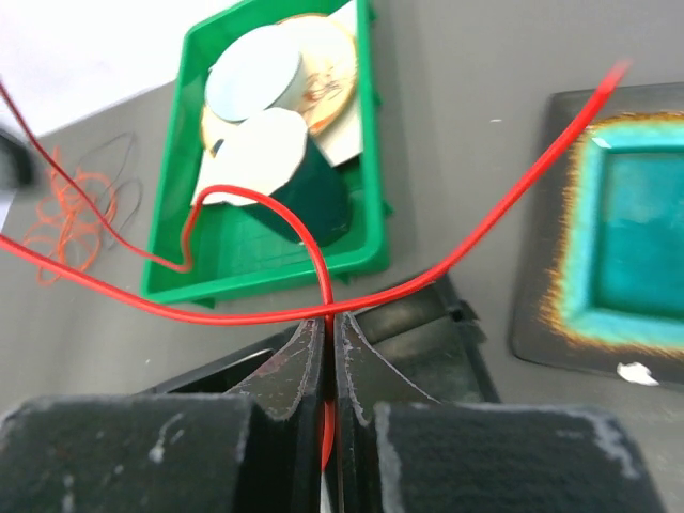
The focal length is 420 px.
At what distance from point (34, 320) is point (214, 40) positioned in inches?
17.61

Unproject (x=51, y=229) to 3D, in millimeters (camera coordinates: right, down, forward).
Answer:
(-442, -47, 631)

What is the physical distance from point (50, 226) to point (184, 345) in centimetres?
37.4

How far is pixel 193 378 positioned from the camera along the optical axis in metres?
0.315

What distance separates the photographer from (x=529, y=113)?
357 mm

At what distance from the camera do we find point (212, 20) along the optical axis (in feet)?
1.692

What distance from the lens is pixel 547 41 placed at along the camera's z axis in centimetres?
37.5

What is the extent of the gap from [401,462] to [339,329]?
88 millimetres

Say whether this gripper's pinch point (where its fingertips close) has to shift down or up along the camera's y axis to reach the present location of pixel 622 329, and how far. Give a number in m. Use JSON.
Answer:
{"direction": "down", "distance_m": 0.024}

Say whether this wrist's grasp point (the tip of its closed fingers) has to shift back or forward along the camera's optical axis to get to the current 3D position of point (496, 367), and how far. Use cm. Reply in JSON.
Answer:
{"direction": "forward", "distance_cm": 15.1}

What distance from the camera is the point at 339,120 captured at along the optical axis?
1.359 feet

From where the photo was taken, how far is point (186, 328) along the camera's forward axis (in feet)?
1.448

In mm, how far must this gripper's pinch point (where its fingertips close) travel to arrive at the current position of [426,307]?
201

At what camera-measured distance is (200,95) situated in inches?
20.40

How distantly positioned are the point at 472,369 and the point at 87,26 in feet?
2.229

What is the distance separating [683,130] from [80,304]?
0.641 meters

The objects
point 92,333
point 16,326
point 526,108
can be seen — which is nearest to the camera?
point 526,108

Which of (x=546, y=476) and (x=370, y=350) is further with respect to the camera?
(x=370, y=350)

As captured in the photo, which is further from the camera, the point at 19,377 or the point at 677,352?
the point at 19,377

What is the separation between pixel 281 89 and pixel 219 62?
100 millimetres

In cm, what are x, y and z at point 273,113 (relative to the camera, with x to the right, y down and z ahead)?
(-5.3, -11.3, 32.2)

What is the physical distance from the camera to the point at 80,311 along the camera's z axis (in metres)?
0.529

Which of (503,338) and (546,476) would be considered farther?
(503,338)

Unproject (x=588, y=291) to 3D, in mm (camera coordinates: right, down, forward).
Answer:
(166, 21, 279)

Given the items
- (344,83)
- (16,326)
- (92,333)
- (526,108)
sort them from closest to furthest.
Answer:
(526,108) < (344,83) < (92,333) < (16,326)

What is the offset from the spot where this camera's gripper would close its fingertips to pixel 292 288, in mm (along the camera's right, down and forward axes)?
(-43, 6, 250)

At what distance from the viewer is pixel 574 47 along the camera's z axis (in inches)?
14.22
